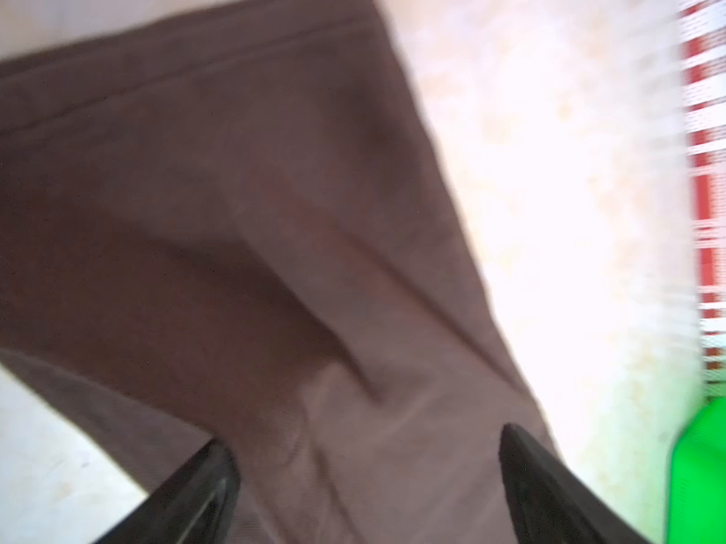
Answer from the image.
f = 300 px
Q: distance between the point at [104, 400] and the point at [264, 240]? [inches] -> 3.7 in.
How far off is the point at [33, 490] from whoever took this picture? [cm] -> 13.0 cm.
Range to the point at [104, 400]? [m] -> 0.135 m.
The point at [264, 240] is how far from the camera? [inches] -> 6.1 in.
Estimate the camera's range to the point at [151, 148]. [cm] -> 13.1 cm.
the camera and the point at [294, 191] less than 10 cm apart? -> No.
